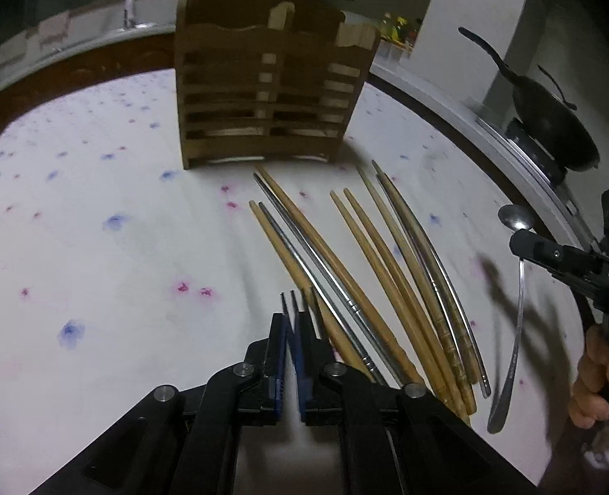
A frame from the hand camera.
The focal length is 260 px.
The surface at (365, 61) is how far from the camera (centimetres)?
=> 16.0 centimetres.
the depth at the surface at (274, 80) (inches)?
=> 6.2 inches.
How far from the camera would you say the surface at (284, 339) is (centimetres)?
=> 9.5 centimetres.
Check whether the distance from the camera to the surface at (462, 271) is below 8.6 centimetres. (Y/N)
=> N.
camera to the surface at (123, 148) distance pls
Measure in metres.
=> 0.189 metres.
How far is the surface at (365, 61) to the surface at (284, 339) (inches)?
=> 7.9 inches.
